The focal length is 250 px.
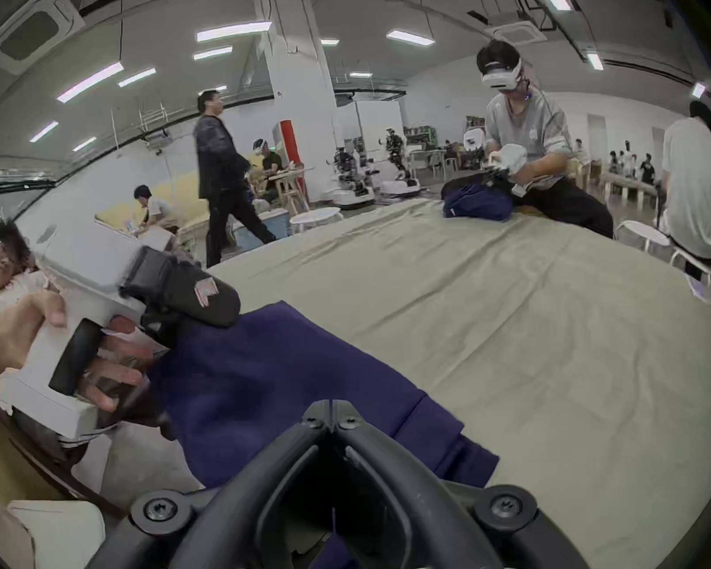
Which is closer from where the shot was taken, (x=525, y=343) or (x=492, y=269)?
(x=525, y=343)

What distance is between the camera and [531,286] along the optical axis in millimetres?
397

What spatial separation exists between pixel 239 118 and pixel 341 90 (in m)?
4.32

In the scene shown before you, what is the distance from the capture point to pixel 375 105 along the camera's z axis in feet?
14.18

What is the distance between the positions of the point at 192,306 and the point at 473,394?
0.28 m

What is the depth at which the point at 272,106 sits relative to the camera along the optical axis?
6.12m

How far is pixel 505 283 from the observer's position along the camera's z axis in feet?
1.39

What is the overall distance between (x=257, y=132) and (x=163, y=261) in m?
8.10

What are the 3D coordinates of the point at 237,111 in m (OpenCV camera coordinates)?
(-3.371, -5.265, 5.778)

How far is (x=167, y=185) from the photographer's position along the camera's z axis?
361.0cm

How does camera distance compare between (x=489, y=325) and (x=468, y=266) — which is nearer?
(x=489, y=325)

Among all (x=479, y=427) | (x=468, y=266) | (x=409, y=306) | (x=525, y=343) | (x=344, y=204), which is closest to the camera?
(x=479, y=427)

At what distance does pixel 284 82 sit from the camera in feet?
10.98

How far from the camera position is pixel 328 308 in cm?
45.7

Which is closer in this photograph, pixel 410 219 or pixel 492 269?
pixel 492 269

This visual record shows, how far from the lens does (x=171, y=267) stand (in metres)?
0.14

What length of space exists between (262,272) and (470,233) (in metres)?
0.61

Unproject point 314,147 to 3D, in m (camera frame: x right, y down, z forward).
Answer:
(-0.676, -2.412, 3.950)

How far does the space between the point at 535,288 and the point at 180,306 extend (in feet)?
1.69

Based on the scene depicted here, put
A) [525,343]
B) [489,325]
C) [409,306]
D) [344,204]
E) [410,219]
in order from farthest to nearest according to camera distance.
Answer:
[344,204]
[410,219]
[409,306]
[489,325]
[525,343]

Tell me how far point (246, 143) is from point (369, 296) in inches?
309.37

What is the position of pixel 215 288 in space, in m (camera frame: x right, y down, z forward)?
(-0.100, 0.003, 0.161)

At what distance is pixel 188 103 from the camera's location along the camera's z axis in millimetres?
4143
